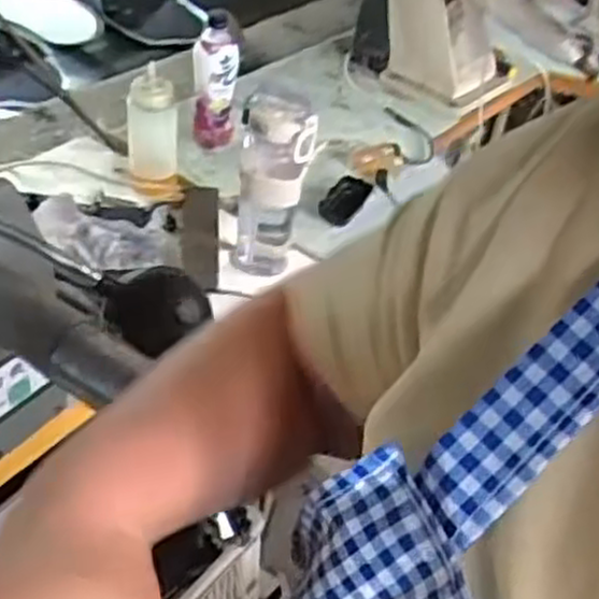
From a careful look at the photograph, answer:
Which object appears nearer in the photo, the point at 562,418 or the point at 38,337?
the point at 562,418

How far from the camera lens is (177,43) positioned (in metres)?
2.014

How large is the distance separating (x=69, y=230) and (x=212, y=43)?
37.1 cm

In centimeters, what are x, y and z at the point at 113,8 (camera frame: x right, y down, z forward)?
(-45.7, -71.5, 204.8)

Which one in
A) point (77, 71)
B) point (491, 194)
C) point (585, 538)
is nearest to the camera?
point (585, 538)

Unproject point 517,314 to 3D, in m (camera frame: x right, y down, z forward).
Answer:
(0.068, 0.005, 0.260)

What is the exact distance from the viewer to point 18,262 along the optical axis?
65.9cm

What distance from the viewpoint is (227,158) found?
4.442 feet

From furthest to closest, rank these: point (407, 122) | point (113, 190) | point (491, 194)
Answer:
point (407, 122) > point (113, 190) > point (491, 194)

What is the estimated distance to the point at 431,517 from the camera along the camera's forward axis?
0.245m

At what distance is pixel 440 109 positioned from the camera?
1.559 m

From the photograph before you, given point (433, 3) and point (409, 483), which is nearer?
point (409, 483)

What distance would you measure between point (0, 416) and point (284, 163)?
45.2 centimetres

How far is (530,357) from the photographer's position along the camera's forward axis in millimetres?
237

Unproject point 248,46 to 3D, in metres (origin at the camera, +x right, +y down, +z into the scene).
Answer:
(-0.115, -0.577, 1.906)

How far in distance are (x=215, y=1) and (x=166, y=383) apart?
6.709 feet

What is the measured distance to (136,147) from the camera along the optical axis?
122.0 cm

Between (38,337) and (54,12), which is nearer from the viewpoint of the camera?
(38,337)

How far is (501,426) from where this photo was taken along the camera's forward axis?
237 mm

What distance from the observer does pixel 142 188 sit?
1272 mm

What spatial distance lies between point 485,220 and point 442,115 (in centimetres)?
129.5

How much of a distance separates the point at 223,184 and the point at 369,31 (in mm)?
611

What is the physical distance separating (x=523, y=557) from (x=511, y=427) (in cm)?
3.6
